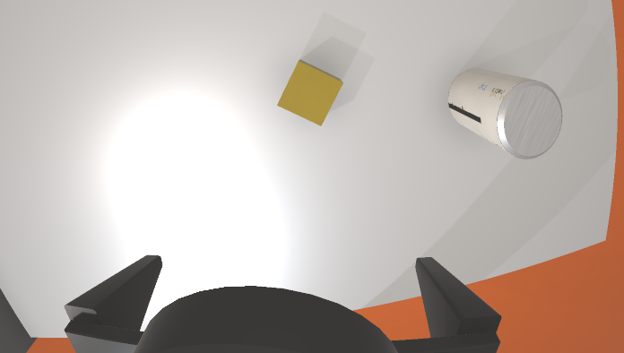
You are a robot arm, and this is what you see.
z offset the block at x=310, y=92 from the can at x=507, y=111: 7 cm
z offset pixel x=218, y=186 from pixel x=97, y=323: 31 cm
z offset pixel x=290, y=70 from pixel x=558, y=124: 11 cm
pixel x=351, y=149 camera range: 40 cm
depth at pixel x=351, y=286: 46 cm
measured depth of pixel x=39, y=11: 33 cm
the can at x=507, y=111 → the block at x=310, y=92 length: 17 cm
